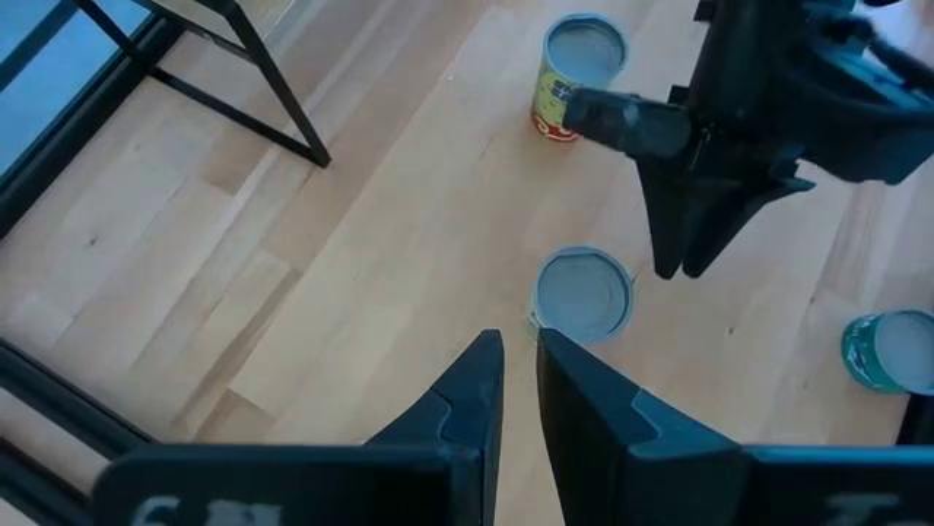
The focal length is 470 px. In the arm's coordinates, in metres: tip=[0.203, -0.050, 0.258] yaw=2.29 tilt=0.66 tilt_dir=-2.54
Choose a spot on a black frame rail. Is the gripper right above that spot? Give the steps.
Black frame rail: at (251, 51)
Going straight down, the gripper lands at: (455, 397)
Gap right in the picture ~ -0.127 m
Gap up in the picture ~ 0.189 m
Picture right, in the arm's axes = (cos(yaw), sin(yaw)) = (cos(2.29), sin(2.29)) = (-0.659, 0.752)
Picture up, in the arm's axes = (-sin(yaw), cos(yaw)) = (-0.752, -0.659)
Move = gap right * picture right + gap up * picture up = -0.127 * (-0.659, 0.752) + 0.189 * (-0.752, -0.659) = (-0.058, -0.220) m
Goal = tip + move = (0.203, -0.050) + (-0.058, -0.220) = (0.145, -0.270) m
Distance to move = sqrt((-0.058)**2 + (-0.220)**2) = 0.228 m
Lined up (within 0.02 m)? 0.228 >= 0.02, so no
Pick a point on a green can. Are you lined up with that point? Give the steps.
Green can: at (886, 345)
Going straight down, the gripper lands at: (455, 397)
Gap right in the picture ~ 0.322 m
Gap up in the picture ~ 0.035 m
Picture right, in the arm's axes = (cos(yaw), sin(yaw)) = (cos(2.29), sin(2.29)) = (-0.659, 0.752)
Picture up, in the arm's axes = (-sin(yaw), cos(yaw)) = (-0.752, -0.659)
Move = gap right * picture right + gap up * picture up = 0.322 * (-0.659, 0.752) + 0.035 * (-0.752, -0.659) = (-0.239, 0.219) m
Goal = tip + move = (0.203, -0.050) + (-0.239, 0.219) = (-0.036, 0.169) m
Distance to move = sqrt((-0.239)**2 + 0.219**2) = 0.324 m
Lined up (within 0.02 m)? 0.324 >= 0.02, so no
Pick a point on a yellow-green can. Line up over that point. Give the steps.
Yellow-green can: at (585, 48)
Going straight down, the gripper lands at: (455, 397)
Gap right in the picture ~ 0.093 m
Gap up in the picture ~ 0.252 m
Picture right, in the arm's axes = (cos(yaw), sin(yaw)) = (cos(2.29), sin(2.29)) = (-0.659, 0.752)
Picture up, in the arm's axes = (-sin(yaw), cos(yaw)) = (-0.752, -0.659)
Move = gap right * picture right + gap up * picture up = 0.093 * (-0.659, 0.752) + 0.252 * (-0.752, -0.659) = (-0.251, -0.096) m
Goal = tip + move = (0.203, -0.050) + (-0.251, -0.096) = (-0.048, -0.146) m
Distance to move = sqrt((-0.251)**2 + (-0.096)**2) = 0.269 m
Lined up already (within 0.02 m)? 0.269 >= 0.02, so no
